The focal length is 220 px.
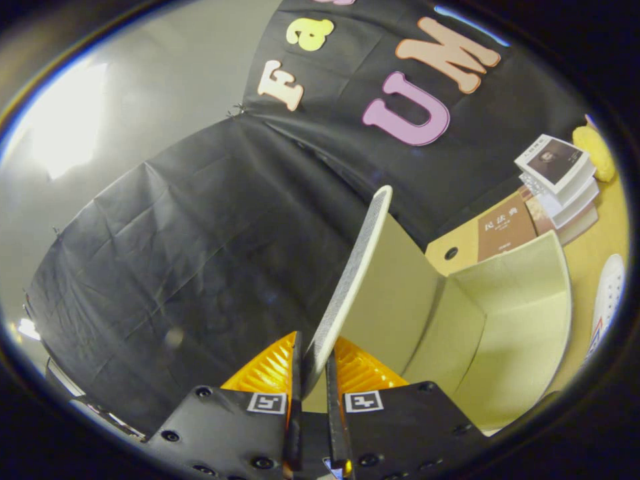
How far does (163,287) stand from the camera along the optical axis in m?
0.596

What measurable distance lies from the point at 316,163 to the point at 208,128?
0.732 m

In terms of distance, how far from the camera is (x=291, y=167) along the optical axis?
3.379 feet

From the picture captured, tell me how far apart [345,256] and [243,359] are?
58.0 centimetres

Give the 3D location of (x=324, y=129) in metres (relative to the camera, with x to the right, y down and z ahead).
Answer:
(0.026, -0.677, 1.026)

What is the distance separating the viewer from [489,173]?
2.169 ft

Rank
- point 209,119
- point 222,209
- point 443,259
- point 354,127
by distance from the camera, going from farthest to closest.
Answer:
point 209,119 → point 354,127 → point 222,209 → point 443,259

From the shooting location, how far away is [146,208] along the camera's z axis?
0.709 metres

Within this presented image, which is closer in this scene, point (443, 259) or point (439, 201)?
point (443, 259)

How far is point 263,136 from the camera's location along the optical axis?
1099mm

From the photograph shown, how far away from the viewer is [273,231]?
83.2 cm

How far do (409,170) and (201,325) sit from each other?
1091mm

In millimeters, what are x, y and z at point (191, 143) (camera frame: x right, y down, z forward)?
(-698, -618, 942)

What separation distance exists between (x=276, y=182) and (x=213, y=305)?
25.69 inches

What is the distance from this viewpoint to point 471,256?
0.537 metres

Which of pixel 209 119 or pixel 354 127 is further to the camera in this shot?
pixel 209 119

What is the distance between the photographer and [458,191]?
31.68 inches
